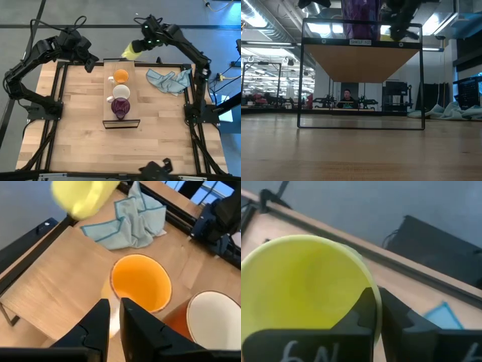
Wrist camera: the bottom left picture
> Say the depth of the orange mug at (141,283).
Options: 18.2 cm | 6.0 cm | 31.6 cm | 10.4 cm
31.6 cm
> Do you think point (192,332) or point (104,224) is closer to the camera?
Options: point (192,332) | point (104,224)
point (192,332)
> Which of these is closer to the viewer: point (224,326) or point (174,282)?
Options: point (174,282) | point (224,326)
point (224,326)
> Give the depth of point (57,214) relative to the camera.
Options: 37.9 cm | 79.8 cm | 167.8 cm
167.8 cm
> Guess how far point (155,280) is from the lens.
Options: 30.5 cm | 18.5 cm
30.5 cm
